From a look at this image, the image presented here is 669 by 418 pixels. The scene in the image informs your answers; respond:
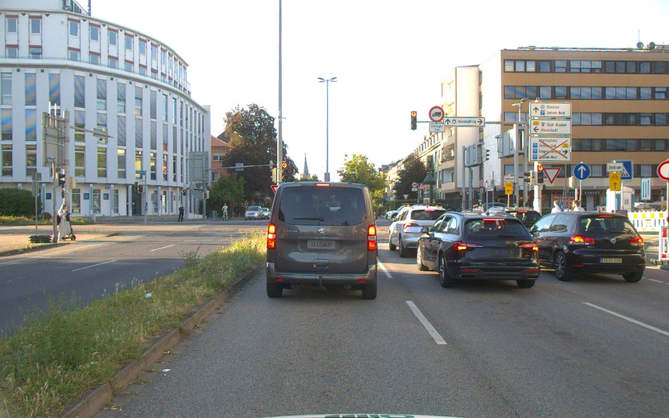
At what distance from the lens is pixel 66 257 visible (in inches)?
712

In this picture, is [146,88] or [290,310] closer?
[290,310]

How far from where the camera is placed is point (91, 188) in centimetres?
6182

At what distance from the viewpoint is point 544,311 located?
8.43 meters

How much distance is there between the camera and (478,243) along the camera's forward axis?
10157 mm

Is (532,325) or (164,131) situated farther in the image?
(164,131)

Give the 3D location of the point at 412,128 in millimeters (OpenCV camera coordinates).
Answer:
(3311, -3416, 25920)

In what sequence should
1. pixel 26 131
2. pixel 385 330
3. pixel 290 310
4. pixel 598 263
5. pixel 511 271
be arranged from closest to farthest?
pixel 385 330
pixel 290 310
pixel 511 271
pixel 598 263
pixel 26 131

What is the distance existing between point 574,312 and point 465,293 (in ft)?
7.20

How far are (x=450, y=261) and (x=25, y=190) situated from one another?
61841 millimetres

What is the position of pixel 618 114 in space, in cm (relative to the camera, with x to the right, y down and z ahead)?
(3364, -1050, 6803)

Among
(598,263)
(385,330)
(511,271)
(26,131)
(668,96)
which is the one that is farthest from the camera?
(668,96)

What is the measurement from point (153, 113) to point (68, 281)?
61.1 metres

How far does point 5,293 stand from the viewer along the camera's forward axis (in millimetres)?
10165

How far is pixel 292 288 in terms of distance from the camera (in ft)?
30.8

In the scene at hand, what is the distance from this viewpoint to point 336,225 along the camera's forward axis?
8.90 metres

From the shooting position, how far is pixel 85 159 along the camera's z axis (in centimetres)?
6130

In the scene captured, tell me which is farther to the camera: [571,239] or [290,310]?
[571,239]

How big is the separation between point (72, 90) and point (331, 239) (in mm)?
60151

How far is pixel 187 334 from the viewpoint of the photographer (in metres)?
6.61

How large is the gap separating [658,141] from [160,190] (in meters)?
59.5

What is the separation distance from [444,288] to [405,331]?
3850 millimetres

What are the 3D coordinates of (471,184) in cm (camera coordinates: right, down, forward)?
(1654, -252, 7082)
